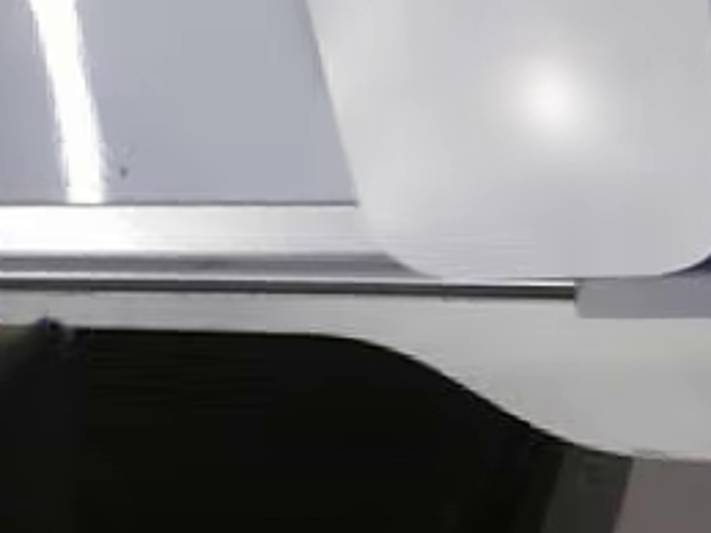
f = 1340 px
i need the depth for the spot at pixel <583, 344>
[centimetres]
26.5 cm

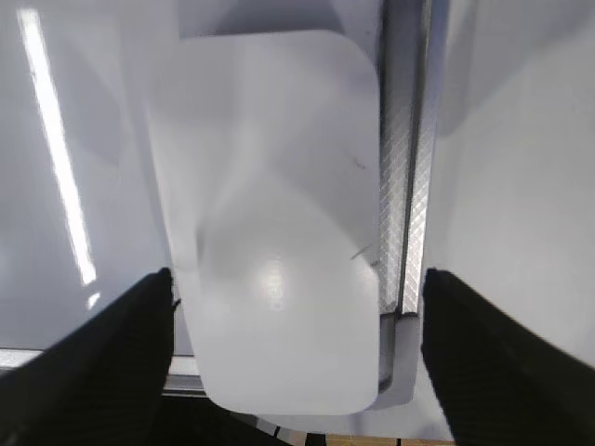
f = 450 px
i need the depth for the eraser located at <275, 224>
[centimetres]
12.7 cm

